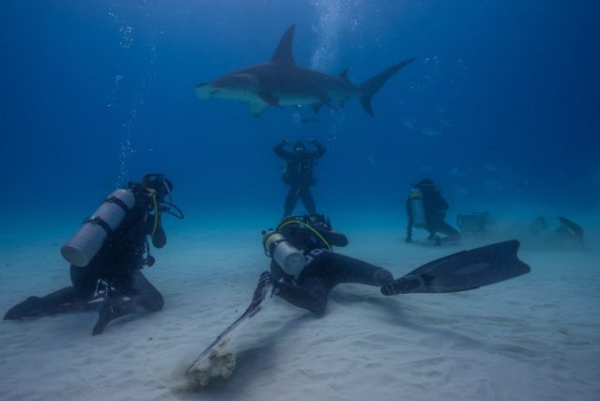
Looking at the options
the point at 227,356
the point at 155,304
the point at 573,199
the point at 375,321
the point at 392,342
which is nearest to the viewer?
the point at 227,356

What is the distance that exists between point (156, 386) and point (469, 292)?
17.9ft

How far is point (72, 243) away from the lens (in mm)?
3734

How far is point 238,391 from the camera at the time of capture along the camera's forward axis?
2.57 metres

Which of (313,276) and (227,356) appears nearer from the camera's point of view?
(227,356)

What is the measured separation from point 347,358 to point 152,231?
377cm

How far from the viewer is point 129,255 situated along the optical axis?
15.7 feet

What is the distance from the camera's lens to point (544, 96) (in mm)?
69579

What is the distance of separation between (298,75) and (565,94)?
80719mm

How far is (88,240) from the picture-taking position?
3.86 metres

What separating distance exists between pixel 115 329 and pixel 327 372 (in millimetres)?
3176

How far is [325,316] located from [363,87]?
26.7 ft

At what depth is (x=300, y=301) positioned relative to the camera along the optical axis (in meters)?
4.02

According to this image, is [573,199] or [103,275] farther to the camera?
[573,199]

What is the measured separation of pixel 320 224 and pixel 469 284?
93.2 inches

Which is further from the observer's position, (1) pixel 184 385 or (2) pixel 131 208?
(2) pixel 131 208

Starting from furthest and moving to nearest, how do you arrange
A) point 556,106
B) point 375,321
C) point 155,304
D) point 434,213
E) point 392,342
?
point 556,106 > point 434,213 > point 155,304 > point 375,321 > point 392,342

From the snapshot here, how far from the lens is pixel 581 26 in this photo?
49.5 m

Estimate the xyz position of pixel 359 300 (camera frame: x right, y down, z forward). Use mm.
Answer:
(977, 1635, 5072)

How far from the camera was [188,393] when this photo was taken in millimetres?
2548

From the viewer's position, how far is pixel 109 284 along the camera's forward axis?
15.5 ft

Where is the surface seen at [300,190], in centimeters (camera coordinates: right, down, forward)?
(1, -42, 1244)

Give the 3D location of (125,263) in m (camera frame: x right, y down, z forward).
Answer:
(-2.69, 0.97, 4.75)
